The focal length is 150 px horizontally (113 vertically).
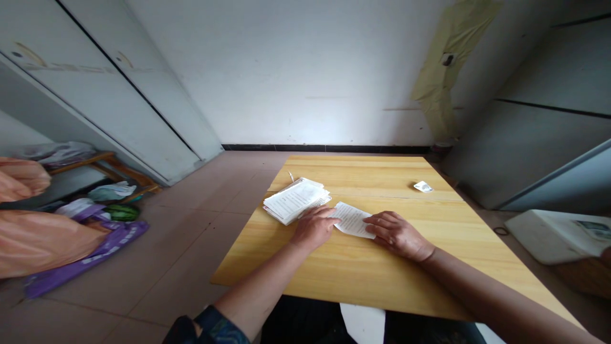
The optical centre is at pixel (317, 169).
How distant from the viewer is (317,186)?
0.480 metres

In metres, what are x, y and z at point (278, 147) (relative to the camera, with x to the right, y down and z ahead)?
(-0.467, -0.354, 1.802)

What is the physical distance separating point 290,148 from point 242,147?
631 millimetres

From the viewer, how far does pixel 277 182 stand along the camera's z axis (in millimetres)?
557

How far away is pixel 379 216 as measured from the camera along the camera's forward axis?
336mm

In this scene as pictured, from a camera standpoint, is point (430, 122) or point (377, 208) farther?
point (430, 122)

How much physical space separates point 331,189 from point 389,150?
148.9cm

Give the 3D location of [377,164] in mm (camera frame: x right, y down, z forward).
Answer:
(250, -31, 620)

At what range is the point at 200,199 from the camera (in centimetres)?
118.7

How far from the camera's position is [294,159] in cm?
68.6

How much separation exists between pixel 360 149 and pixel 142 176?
2082mm

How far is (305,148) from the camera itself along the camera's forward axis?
178.2cm

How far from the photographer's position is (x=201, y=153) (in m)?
1.639

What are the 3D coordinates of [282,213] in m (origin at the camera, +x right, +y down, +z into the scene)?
(-0.092, 0.153, 0.396)

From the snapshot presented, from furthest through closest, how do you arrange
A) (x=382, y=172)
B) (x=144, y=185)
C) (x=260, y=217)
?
(x=144, y=185), (x=382, y=172), (x=260, y=217)

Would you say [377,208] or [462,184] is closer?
[377,208]

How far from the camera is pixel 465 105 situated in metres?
1.103

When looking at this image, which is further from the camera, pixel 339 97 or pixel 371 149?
pixel 371 149

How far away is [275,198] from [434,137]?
1.653 meters

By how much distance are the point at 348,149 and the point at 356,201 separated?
139.9cm

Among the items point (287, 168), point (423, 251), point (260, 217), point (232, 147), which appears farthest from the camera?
point (232, 147)

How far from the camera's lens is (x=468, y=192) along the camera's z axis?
1044mm

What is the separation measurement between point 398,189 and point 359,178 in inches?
5.08
